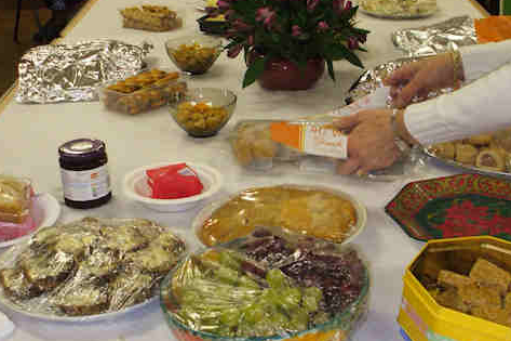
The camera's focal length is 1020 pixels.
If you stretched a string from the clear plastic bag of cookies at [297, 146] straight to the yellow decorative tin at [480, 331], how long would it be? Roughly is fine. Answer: 63cm
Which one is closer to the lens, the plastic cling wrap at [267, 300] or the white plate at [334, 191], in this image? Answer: the plastic cling wrap
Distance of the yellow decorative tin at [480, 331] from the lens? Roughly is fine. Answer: 117cm
